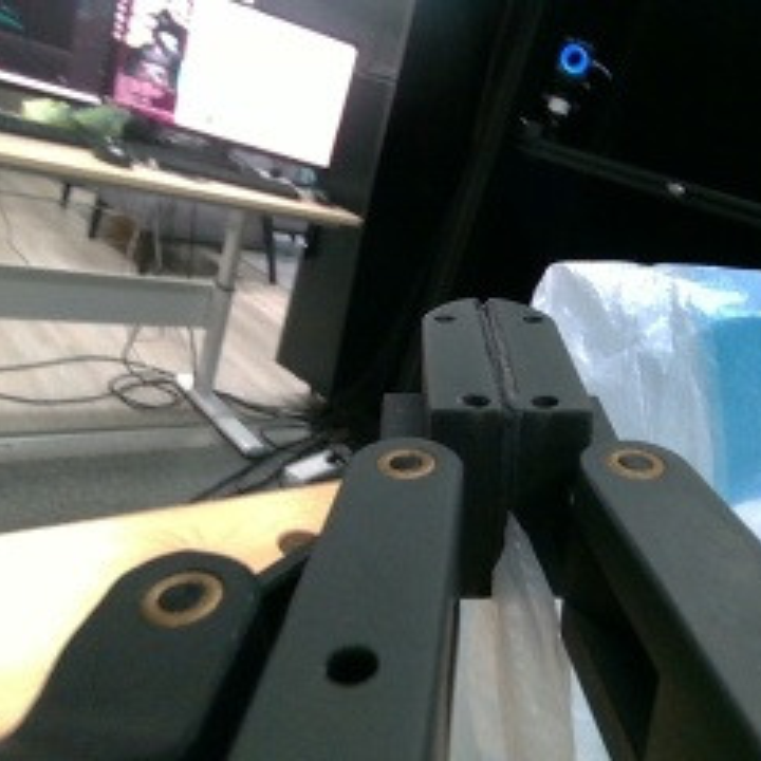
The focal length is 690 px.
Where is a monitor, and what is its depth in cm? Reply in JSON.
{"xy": [229, 71], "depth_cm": 177.5}
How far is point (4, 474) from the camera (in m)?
1.567
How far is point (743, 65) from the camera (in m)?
1.258
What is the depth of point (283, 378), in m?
2.556
